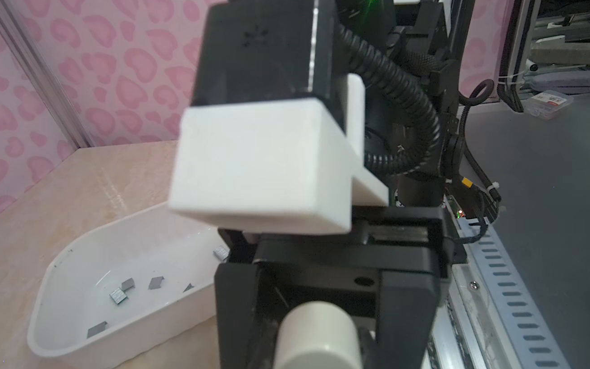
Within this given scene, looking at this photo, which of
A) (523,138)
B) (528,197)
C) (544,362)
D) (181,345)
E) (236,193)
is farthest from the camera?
(523,138)

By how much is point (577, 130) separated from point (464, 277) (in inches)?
15.56

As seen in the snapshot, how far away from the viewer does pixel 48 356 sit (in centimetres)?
29.1

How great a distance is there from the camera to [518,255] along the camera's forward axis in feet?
1.140

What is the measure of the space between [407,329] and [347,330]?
0.109 ft

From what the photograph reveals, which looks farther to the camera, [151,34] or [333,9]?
[151,34]

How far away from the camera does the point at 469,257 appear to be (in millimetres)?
359

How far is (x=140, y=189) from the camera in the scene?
23.41 inches

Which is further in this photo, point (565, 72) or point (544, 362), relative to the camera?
point (565, 72)

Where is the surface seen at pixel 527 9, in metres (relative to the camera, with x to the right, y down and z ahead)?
(0.430, -0.301, 0.514)

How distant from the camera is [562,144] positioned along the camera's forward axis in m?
0.480

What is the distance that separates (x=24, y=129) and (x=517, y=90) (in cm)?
105.8

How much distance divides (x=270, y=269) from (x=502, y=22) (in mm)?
688

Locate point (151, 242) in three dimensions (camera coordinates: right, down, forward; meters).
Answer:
(-0.200, 0.076, 0.447)

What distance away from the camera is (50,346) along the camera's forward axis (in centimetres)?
31.5

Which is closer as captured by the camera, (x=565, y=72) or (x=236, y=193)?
(x=236, y=193)

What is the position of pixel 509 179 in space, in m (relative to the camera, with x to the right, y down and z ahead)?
(0.332, -0.007, 0.442)

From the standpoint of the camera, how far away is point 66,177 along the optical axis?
0.680 metres

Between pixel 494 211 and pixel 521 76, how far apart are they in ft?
1.211

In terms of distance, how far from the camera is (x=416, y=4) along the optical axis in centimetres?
20.6

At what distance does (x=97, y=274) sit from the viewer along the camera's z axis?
0.423 metres

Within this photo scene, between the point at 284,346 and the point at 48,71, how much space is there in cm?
89.4

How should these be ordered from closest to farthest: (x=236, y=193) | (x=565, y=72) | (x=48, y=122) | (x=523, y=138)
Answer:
(x=236, y=193)
(x=523, y=138)
(x=565, y=72)
(x=48, y=122)
